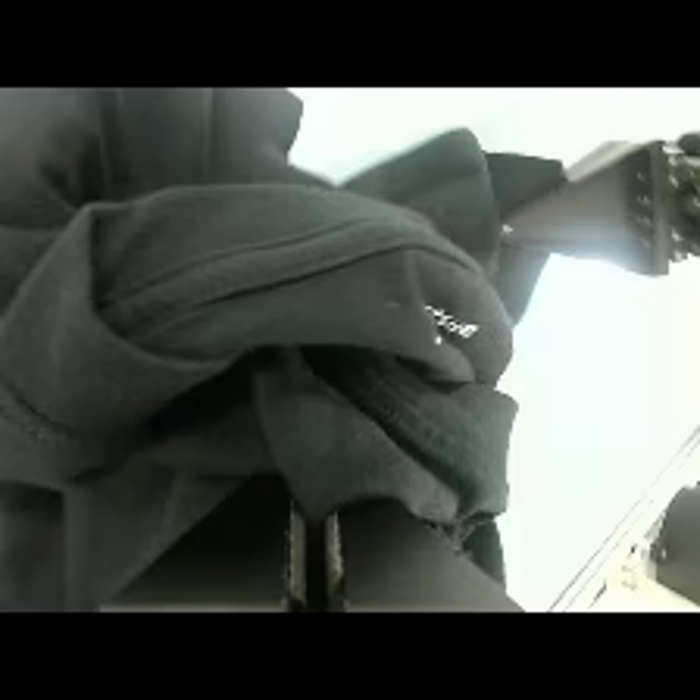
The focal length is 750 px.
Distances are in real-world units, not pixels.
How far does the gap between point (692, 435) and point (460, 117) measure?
0.429 m

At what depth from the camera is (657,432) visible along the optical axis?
0.602 meters

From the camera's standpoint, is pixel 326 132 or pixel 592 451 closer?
pixel 326 132

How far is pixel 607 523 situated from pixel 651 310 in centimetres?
16.2

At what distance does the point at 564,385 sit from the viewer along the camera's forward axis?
483 millimetres

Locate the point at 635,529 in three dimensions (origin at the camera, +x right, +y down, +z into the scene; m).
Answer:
(0.242, 0.131, 0.586)

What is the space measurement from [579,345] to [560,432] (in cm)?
5.8

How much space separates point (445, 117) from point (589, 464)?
10.92 inches

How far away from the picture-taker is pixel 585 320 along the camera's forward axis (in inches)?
19.28

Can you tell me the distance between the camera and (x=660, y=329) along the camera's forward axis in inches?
22.99

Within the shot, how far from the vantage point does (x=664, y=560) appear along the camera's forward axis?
2.027ft

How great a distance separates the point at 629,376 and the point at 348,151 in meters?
0.336

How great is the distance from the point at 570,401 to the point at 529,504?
0.246ft

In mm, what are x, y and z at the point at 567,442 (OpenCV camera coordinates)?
(159, 53, 494)

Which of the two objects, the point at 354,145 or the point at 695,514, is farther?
the point at 695,514

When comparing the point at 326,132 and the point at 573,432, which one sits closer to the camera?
the point at 326,132

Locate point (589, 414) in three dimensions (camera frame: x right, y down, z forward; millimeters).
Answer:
(179, 35, 512)

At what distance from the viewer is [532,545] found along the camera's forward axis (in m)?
0.472

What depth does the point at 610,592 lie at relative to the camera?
1.844 ft

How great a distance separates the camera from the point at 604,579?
55.3 centimetres

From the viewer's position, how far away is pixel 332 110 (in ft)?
1.008
